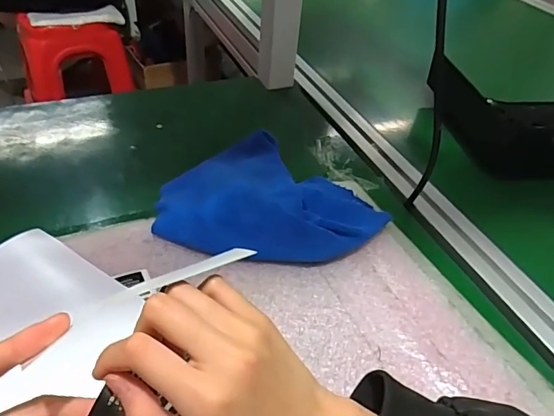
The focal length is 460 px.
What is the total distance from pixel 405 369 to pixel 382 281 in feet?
0.250

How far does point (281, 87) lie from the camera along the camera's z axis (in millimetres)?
641

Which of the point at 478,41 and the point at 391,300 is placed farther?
the point at 478,41

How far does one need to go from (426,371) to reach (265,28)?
1.509 feet

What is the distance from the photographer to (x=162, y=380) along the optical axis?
19.2 centimetres

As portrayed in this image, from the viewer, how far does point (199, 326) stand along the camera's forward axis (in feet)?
0.669

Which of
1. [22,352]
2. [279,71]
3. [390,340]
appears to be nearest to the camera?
[22,352]

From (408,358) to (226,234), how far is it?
6.85 inches

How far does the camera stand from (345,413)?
235 millimetres

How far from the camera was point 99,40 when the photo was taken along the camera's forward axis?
1.487 m

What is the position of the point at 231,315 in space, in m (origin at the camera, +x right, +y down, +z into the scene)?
(-0.022, 0.053, 0.226)

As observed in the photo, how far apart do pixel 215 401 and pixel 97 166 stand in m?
0.362

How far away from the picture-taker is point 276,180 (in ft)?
1.457

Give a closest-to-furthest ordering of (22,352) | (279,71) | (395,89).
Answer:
(22,352), (279,71), (395,89)

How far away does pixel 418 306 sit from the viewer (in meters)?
0.366

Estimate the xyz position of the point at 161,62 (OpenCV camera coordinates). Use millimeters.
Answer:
(-423, -532, 1677)

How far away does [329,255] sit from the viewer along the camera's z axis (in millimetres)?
393

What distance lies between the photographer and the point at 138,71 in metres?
1.647

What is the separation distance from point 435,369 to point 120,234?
0.271m

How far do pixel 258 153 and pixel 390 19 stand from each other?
2.947ft

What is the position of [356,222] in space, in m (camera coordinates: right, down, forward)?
(0.070, 0.013, 0.408)

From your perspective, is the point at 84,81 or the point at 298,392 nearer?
the point at 298,392

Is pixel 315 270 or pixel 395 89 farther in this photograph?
pixel 395 89
